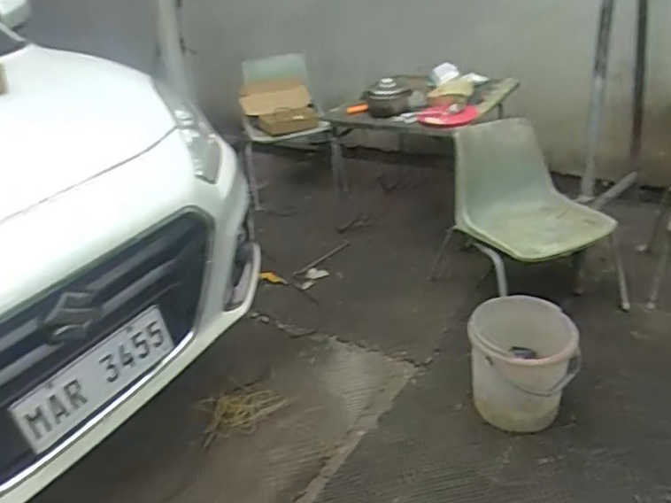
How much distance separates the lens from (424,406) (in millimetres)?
1853

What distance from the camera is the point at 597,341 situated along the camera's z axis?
2.008 meters

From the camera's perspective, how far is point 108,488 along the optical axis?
1685mm

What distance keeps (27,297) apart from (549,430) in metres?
1.420

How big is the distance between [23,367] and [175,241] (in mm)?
443

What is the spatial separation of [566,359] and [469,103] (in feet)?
3.992

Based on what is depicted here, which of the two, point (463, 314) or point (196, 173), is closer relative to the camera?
point (196, 173)

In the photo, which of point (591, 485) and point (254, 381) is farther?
point (254, 381)

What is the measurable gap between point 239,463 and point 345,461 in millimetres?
321

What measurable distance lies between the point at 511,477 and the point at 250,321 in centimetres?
111.7

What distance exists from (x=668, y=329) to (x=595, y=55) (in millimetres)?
1011

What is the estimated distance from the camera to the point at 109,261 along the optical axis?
4.245 feet

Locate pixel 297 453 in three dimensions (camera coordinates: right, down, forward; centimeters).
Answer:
(-11.4, 61.1, 175.8)

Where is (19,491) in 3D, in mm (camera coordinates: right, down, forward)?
(-647, 492, 1193)

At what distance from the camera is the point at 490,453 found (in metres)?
1.675

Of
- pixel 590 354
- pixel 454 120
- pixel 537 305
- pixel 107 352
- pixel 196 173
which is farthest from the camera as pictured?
pixel 454 120

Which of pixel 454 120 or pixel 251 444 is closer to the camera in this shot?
pixel 251 444

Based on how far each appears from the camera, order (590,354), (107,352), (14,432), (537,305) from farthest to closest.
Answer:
(590,354) → (537,305) → (107,352) → (14,432)

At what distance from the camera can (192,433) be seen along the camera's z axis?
6.002ft

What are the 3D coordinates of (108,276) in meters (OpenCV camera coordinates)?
(-0.506, 0.056, 1.298)

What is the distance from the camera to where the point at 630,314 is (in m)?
2.110

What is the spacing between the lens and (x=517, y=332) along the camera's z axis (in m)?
1.787

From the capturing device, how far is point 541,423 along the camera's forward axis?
65.87 inches
